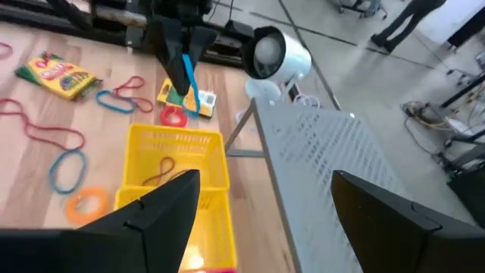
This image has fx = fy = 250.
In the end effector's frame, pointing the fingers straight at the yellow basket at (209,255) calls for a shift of 6 centimeters left and 23 centimeters down.
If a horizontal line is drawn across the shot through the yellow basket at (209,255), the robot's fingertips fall above it.
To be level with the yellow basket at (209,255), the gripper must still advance 18 centimeters.
